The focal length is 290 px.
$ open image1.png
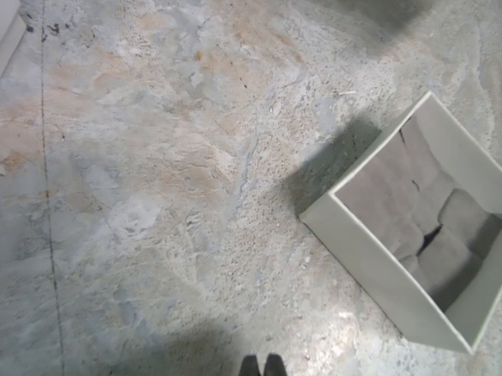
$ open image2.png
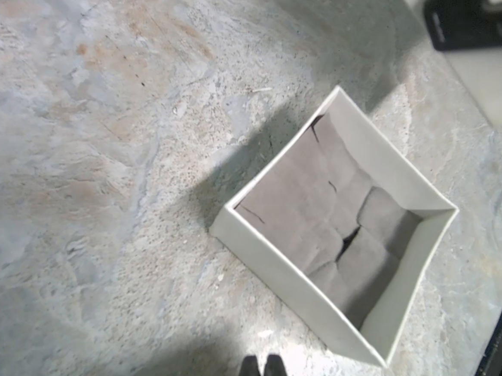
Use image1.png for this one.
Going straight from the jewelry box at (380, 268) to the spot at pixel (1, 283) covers 14 cm.
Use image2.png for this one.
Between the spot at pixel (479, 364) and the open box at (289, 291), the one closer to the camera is the open box at (289, 291).
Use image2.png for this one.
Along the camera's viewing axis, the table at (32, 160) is 11 cm out.
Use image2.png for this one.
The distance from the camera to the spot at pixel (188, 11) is 15 cm.
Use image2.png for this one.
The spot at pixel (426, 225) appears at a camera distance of 14 cm.
